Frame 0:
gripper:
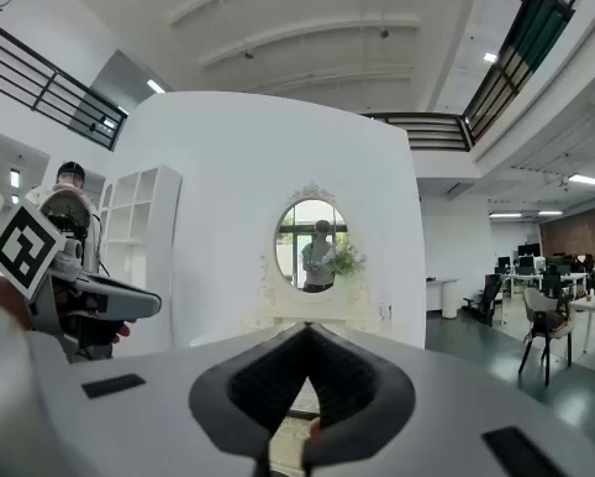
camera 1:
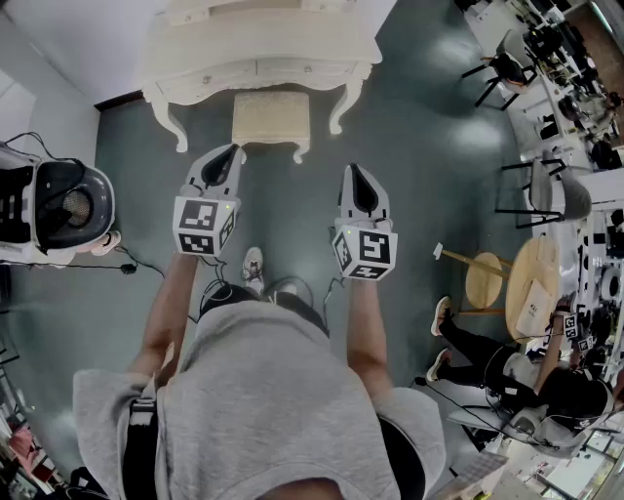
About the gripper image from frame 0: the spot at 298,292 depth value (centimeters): 109
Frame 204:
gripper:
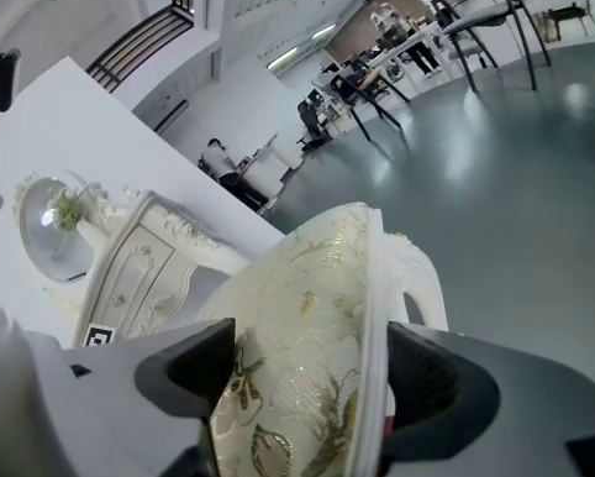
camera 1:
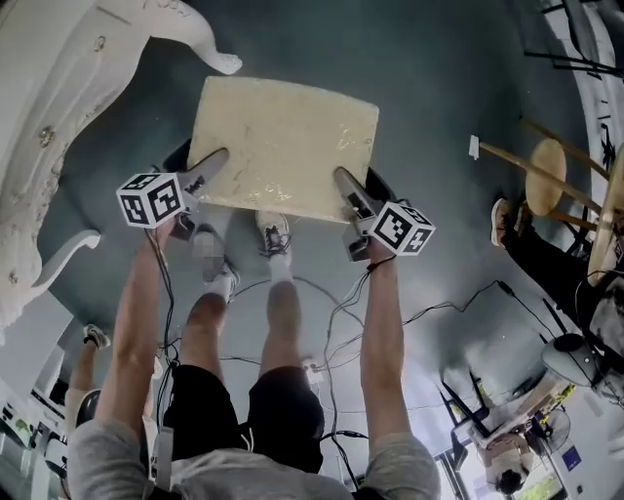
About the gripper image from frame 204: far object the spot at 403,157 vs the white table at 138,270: spot at 403,157
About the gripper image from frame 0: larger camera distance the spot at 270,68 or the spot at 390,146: spot at 270,68
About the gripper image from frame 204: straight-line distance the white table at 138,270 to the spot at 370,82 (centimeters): 175
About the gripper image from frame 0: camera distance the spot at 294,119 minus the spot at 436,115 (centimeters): -120
